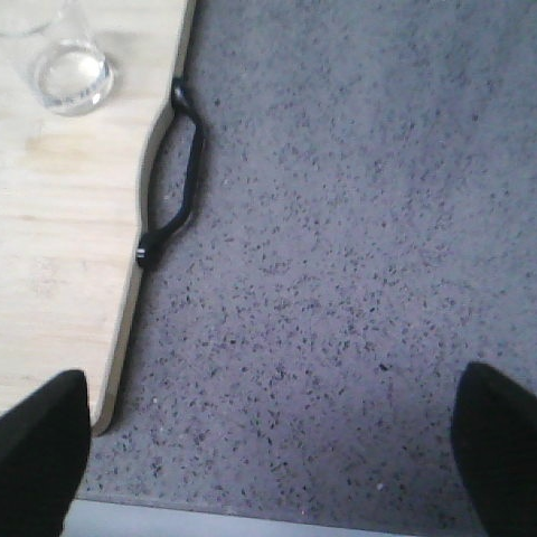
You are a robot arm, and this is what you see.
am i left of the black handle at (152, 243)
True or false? False
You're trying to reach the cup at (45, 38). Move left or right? Left
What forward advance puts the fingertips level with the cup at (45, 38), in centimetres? About 18.4 cm
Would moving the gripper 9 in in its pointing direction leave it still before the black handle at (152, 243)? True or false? False
